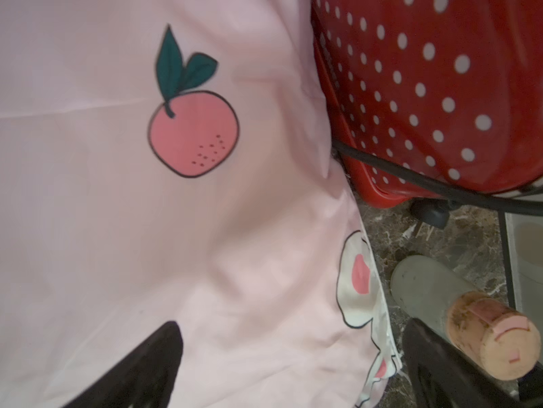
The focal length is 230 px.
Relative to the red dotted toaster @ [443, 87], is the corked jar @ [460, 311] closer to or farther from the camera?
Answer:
farther
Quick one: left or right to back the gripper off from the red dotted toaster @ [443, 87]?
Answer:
left
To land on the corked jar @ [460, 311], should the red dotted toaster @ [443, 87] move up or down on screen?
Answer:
down
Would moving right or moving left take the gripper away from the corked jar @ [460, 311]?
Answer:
left
